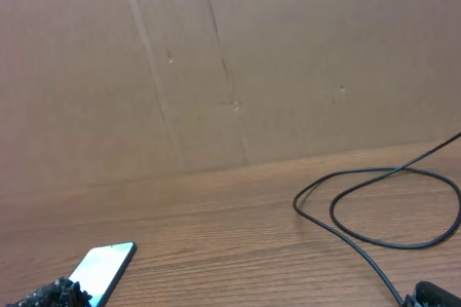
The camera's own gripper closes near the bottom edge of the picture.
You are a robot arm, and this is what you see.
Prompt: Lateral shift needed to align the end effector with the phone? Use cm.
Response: left by 19.5 cm

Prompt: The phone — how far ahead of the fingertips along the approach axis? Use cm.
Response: 26.2 cm

